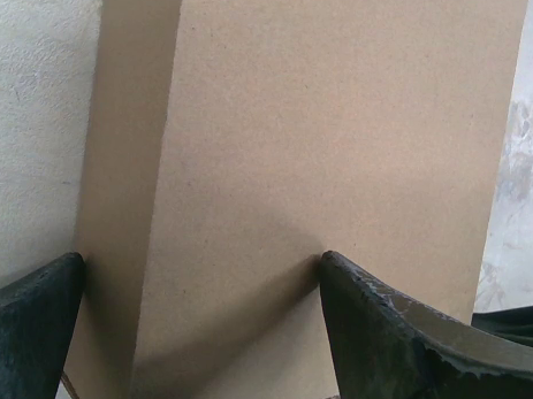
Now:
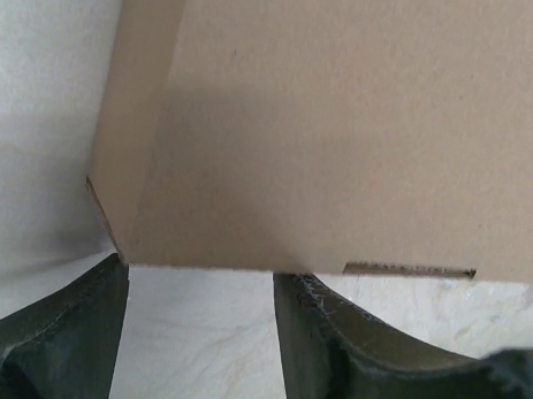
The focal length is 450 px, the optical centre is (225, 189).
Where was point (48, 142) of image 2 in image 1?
hidden
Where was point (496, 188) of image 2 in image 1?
hidden
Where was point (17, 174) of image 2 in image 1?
hidden
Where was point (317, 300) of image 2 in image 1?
on the gripper
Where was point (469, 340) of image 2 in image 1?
out of view
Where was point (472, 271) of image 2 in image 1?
hidden
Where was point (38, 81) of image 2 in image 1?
hidden
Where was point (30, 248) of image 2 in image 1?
out of view
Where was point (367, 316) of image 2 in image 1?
on the gripper
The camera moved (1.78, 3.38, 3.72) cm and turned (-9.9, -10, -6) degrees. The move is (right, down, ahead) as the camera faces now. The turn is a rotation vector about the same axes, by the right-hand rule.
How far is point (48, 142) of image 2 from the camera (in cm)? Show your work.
In image 1: hidden, so can't triangulate
Depth by eye ≈ 14.0 cm
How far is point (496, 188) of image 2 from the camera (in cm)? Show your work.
In image 1: hidden, so can't triangulate
Depth by eye ≈ 13.7 cm
